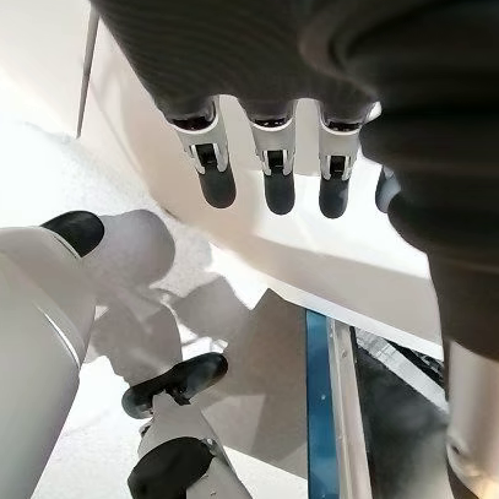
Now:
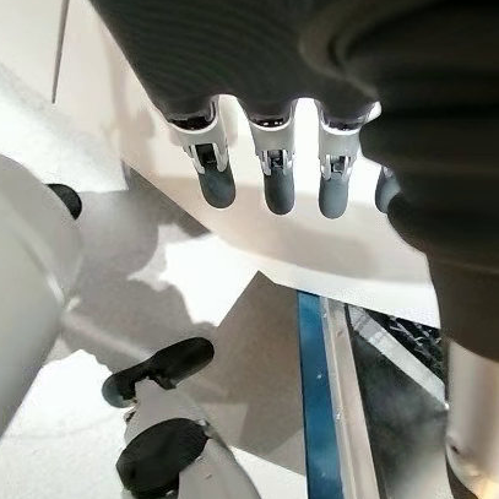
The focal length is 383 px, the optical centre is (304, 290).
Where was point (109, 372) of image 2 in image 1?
[129, 384]
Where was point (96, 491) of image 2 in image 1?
[116, 495]
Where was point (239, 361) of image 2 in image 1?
[251, 373]
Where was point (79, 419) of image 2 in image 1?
[101, 428]
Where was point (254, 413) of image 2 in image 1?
[265, 423]
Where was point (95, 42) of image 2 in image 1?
[114, 101]
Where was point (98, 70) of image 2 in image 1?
[117, 122]
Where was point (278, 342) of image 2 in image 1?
[289, 355]
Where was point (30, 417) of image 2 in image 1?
hidden
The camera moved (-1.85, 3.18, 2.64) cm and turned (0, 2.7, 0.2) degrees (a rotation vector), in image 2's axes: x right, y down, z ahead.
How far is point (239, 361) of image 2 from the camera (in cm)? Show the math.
Match in image 1: (251, 373)
Lens distortion: small
Without the rotation = (251, 373) rotated by (0, -2.7, -0.2) degrees = (233, 374)
Disparity in y = 374 − 361 = 13 px
Pixels from centre = 374 − 290 = 84 px
Depth = (focal length × move down − pixels from centre × move ahead) ÷ disparity = (383 × 3.18 − 84 × 2.64) ÷ 13 = (1217.94 − 221.76) ÷ 13 = 996.18 ÷ 13 = 76.6 cm
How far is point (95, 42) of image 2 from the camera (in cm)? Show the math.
Match in image 1: (114, 101)
Lens distortion: small
Without the rotation = (114, 101) rotated by (0, -2.7, -0.2) degrees = (90, 97)
Disparity in y = 97 − 42 = 55 px
Pixels from centre = 97 − 290 = -193 px
Depth = (focal length × move down − pixels from centre × move ahead) ÷ disparity = (383 × 3.18 − (-193) × 2.64) ÷ 55 = (1217.94 − (-509.52)) ÷ 55 = 1727.46 ÷ 55 = 31.4 cm
